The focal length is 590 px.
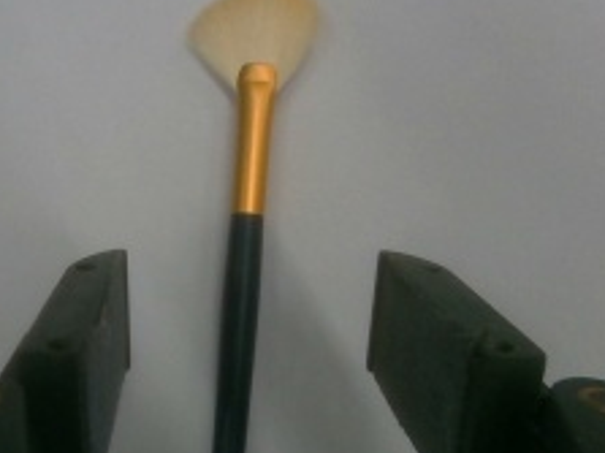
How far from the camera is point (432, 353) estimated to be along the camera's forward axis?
83mm

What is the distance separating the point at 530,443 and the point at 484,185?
0.082 meters

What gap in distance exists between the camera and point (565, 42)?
0.513ft

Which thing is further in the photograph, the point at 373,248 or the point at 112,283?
the point at 373,248

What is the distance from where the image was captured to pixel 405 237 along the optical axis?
142 mm

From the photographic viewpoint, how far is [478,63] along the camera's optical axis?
152 mm

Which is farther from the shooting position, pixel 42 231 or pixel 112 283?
pixel 42 231

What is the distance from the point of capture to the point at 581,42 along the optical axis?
15.7 cm

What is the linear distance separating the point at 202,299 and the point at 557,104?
0.315ft

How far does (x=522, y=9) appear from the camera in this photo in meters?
0.156

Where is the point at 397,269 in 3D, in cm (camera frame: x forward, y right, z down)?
(9.8, 1.5, 0.7)

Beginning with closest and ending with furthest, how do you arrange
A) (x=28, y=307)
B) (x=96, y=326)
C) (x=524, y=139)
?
(x=96, y=326) < (x=28, y=307) < (x=524, y=139)

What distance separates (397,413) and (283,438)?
0.044 metres

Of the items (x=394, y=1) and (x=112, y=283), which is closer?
(x=112, y=283)

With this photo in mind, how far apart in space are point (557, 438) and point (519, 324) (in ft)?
0.255

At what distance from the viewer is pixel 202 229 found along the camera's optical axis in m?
0.134

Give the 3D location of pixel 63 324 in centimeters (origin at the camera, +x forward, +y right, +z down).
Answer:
(7.3, -3.1, 1.3)

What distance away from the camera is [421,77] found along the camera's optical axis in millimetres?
149

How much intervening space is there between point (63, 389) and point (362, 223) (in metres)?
0.087

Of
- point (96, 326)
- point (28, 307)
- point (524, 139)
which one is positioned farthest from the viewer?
point (524, 139)

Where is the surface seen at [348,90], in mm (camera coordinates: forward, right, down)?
(145, 10, -32)

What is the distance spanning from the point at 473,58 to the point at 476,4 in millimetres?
14

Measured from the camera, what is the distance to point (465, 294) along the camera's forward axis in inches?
3.49
